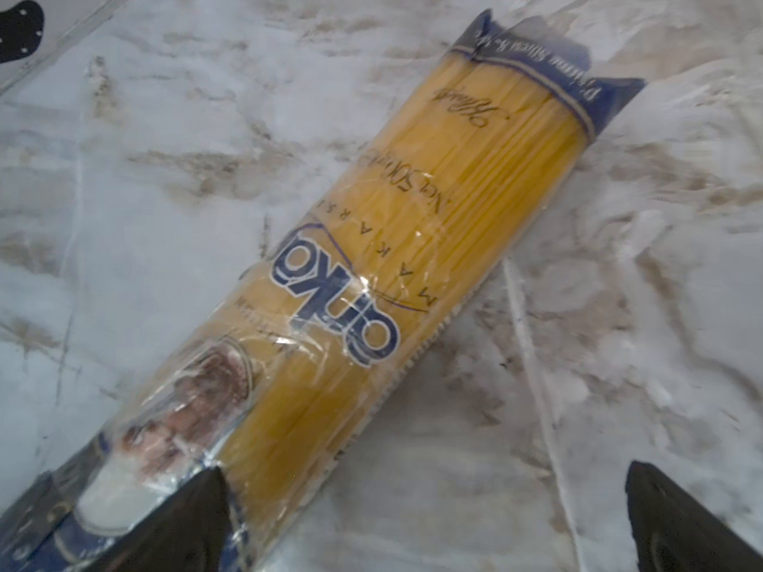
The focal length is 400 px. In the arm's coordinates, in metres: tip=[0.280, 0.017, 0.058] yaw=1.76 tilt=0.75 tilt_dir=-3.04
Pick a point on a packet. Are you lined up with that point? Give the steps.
Packet: pixel (404, 262)
Where the gripper would land if lowered vertically: (415, 460)
Offset right in the image ≈ -0.005 m
Offset up in the image ≈ 0.061 m
Image right, in the arm's axes = (cos(yaw), sin(yaw)) = (cos(1.76), sin(1.76)) = (-0.188, 0.982)
Image up, in the arm's axes = (-sin(yaw), cos(yaw)) = (-0.982, -0.188)
Move = offset right × image right + offset up × image up = -0.005 × (-0.188, 0.982) + 0.061 × (-0.982, -0.188) = (-0.059, -0.016) m
New position = tip + move = (0.280, 0.017) + (-0.059, -0.016) = (0.221, 0.001) m
Distance to move = √((-0.059)² + (-0.016)²) = 0.061 m
Lined up (within 0.02 m)? 0.061 ≥ 0.02, so no
